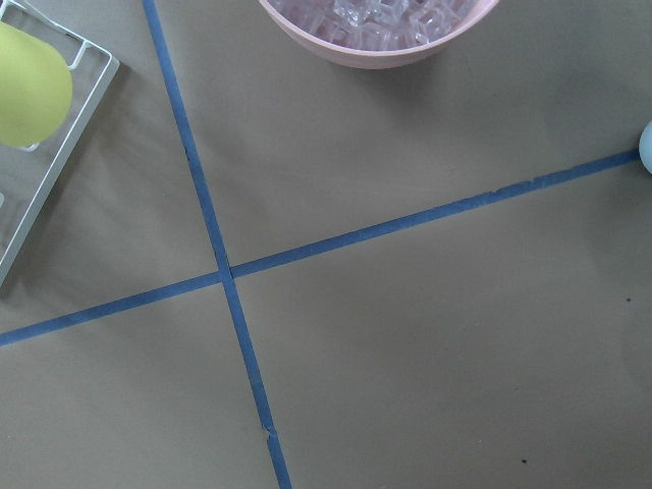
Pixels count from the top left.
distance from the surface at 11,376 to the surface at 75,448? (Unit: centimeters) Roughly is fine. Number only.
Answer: 8
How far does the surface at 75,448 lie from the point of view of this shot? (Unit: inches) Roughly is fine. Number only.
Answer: 15
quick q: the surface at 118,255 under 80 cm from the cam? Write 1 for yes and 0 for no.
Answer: 1
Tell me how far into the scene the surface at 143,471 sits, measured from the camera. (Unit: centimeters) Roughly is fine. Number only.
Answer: 39
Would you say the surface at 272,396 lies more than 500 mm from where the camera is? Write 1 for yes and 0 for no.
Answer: 0
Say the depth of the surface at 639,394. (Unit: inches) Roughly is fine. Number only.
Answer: 15
